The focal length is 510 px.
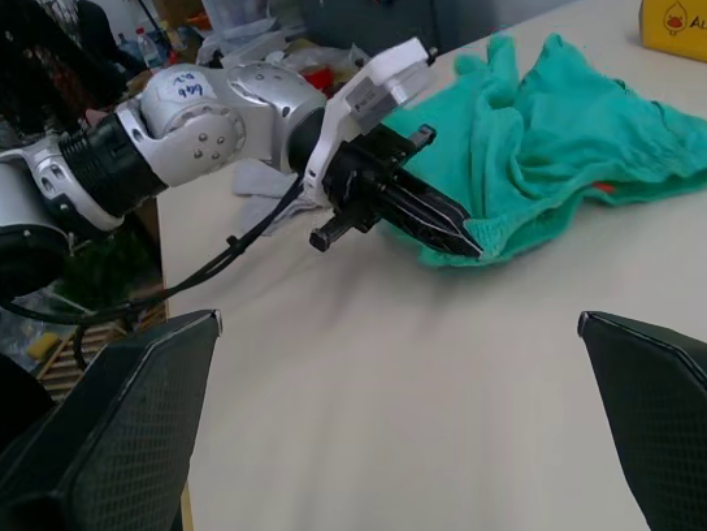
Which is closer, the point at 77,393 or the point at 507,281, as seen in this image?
the point at 77,393

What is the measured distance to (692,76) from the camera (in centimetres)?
44.1

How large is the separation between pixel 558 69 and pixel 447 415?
33.7 centimetres

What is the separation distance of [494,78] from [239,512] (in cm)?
41.4

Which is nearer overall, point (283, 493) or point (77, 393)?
point (77, 393)

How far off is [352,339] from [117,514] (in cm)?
26.9

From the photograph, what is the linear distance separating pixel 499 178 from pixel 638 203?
0.092 m

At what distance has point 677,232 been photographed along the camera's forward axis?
0.976 feet

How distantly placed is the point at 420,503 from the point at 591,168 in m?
0.223

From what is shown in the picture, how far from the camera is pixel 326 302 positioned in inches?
14.50

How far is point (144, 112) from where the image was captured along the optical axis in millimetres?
317

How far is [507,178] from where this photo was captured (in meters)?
0.359

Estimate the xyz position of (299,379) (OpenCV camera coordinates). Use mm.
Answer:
(-33, 71, 317)

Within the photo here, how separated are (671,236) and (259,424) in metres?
0.271

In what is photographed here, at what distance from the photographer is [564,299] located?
287 millimetres

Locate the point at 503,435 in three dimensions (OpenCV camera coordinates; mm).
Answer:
(71, 81, 237)

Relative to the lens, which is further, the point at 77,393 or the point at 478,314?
the point at 478,314

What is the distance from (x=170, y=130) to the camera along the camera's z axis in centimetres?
30.9

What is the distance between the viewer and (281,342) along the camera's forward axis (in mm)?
351

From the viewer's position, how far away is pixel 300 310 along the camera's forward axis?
0.372 metres

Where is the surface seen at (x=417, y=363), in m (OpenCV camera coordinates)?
(0.037, 0.057, 0.292)
